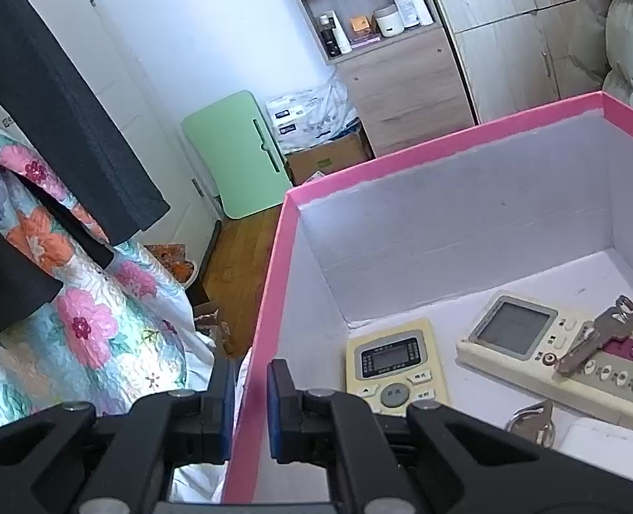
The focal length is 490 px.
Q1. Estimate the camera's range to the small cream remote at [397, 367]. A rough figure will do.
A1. About 0.26 meters from the camera.

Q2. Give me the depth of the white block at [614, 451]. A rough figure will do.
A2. The depth is 0.15 meters.

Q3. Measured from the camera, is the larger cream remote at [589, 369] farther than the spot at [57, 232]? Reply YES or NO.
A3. NO

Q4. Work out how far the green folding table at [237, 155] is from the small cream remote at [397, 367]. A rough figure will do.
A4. Roughly 2.13 meters.

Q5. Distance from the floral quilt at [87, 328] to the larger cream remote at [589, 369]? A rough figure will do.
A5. Close to 0.90 meters.

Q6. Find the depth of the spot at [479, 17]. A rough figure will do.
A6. Somewhere near 1.58 meters.

